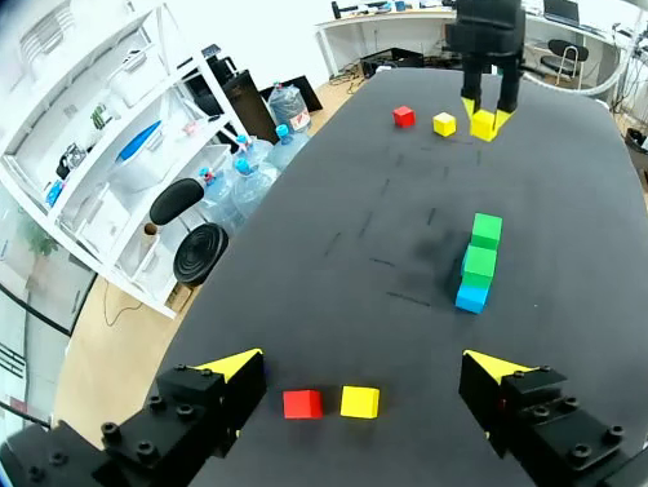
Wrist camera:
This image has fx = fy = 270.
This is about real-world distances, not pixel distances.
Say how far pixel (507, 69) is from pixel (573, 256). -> It's about 25 centimetres.
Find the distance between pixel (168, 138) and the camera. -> Close to 117 centimetres.
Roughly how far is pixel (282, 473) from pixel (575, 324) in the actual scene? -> Just about 37 centimetres.
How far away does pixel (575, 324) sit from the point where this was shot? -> Estimated at 19 centimetres.
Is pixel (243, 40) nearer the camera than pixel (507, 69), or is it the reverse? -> Going with pixel (507, 69).
